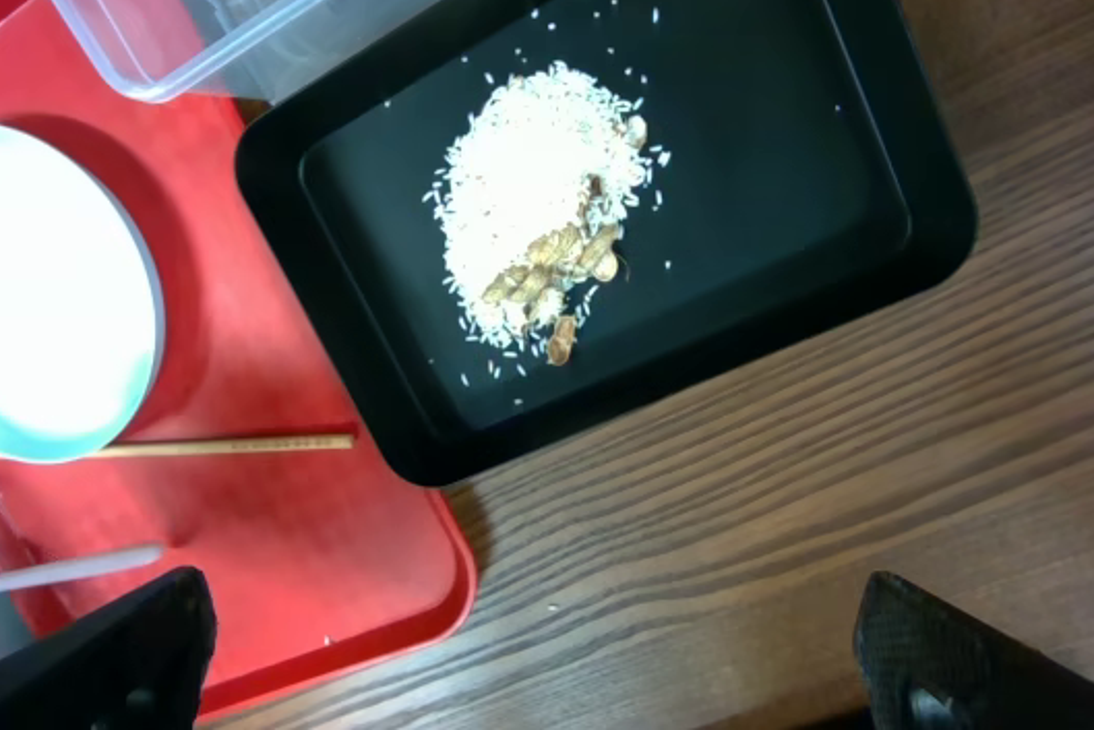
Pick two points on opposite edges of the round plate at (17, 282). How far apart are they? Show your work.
Physical size ≈ 18.3 cm
Edges: (20, 133), (20, 458)
Size in pixels = 458 - 133 = 325 px
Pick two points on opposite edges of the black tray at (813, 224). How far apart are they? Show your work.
Physical size ≈ 27.0 cm
Edges: (300, 299), (912, 49)
Size in pixels = √((912 - 300)² + (299 - 49)²) = 661 px
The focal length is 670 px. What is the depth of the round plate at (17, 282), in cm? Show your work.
Distance from the camera = focal length × physical size / size in pixels = 670 × 18.3 / 325 = 37.7 cm
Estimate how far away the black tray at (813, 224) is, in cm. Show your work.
Distance from the camera = focal length × physical size / size in pixels = 670 × 27.0 / 661 = 27.4 cm
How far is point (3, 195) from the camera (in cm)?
36.1
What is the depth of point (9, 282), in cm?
37.4
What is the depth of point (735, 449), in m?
0.326
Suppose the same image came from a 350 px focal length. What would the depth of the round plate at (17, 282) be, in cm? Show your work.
Distance from the camera = focal length × physical size / size in pixels = 350 × 18.3 / 325 = 19.7 cm
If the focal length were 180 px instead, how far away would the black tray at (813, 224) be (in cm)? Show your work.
Distance from the camera = focal length × physical size / size in pixels = 180 × 27.0 / 661 = 7.4 cm
